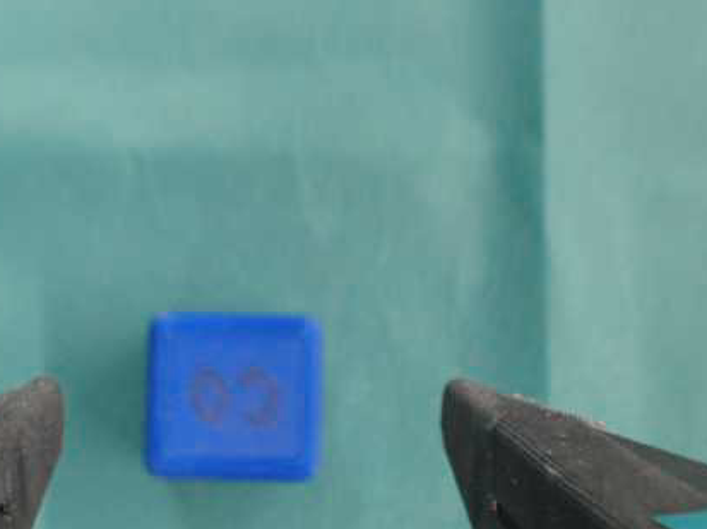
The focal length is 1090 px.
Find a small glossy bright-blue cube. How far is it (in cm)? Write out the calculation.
Pixel: (230, 394)
Endpoints: (146, 395), (321, 398)
Span in the image = sqrt((321 - 146)**2 + (398 - 395)**2) = 175 px
Physical span ~ 3.9 cm
Depth = focal length * physical span / span in the image = 1090 * 3.9 / 175 = 24.3 cm
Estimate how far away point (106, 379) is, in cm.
28.7
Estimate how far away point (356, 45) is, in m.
0.292
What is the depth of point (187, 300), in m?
0.289
